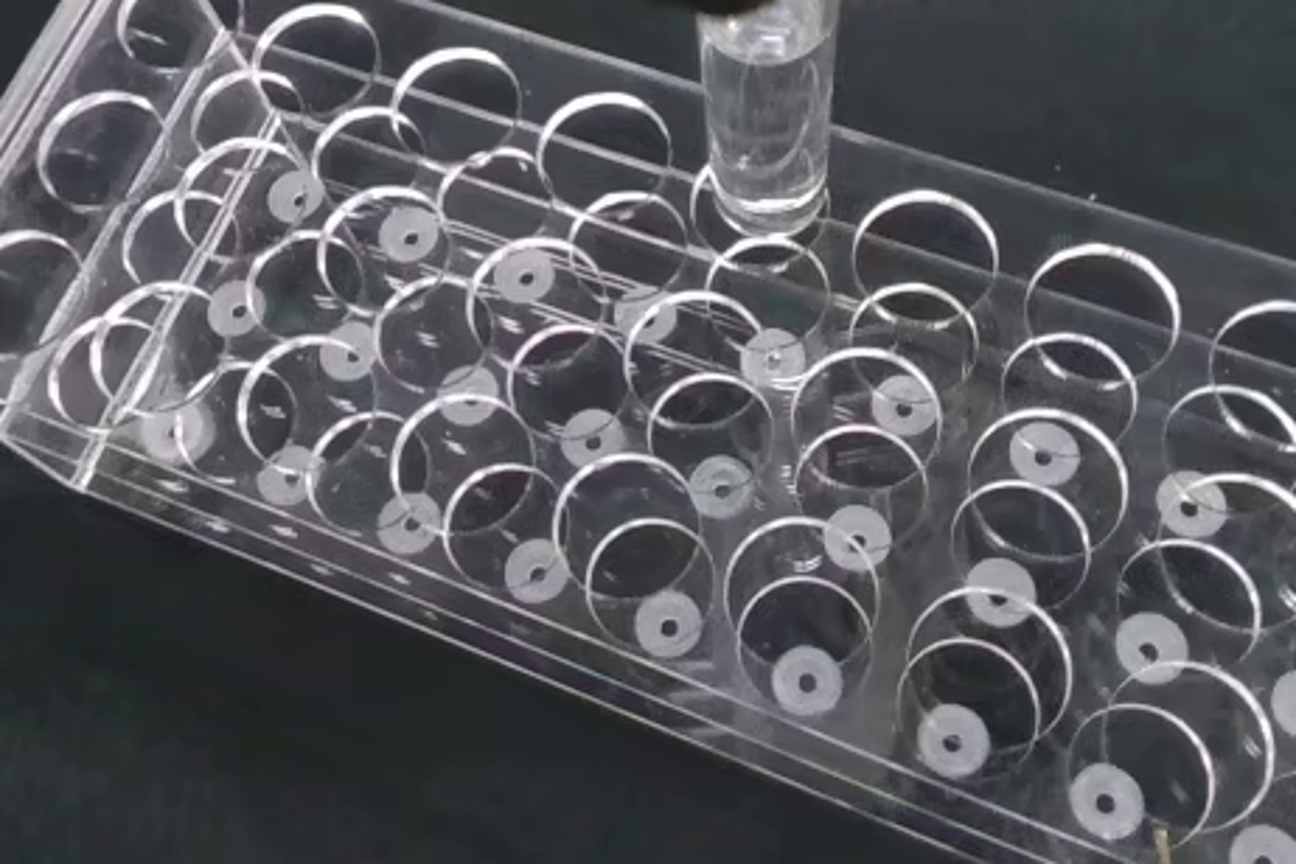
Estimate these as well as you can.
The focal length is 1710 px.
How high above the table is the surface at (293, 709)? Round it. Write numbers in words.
Zero centimetres.
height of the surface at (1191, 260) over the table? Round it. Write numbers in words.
Seven centimetres.
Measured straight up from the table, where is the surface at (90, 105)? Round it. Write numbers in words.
Seven centimetres.
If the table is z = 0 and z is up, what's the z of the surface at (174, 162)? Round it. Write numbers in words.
Three centimetres.
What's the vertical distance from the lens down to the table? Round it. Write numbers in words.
Twenty-nine centimetres.
